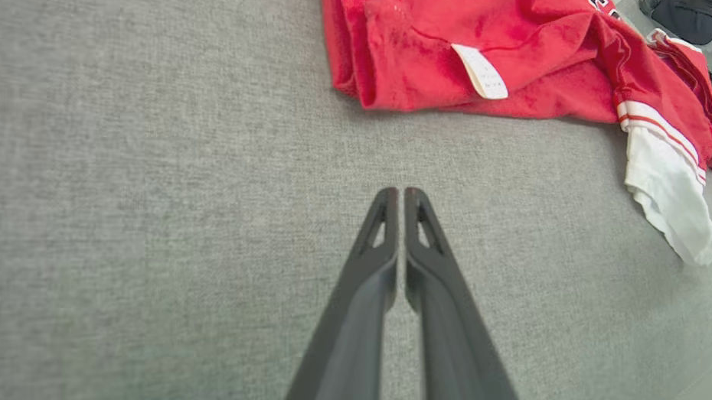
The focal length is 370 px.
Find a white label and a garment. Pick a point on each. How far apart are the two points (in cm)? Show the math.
White label: at (486, 79), depth ≈ 17.8 cm
Garment: at (486, 1), depth ≈ 18.7 cm
Gap in the image plane ≈ 4.2 cm
Depth gap = 18.7 − 17.8 = 0.9 cm
Total distance = √(gap in the image plane² + depth gap²) = √(4.2² + 0.9²) = 4.3 cm
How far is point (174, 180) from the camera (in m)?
0.113
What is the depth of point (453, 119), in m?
0.193
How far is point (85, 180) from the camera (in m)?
0.101
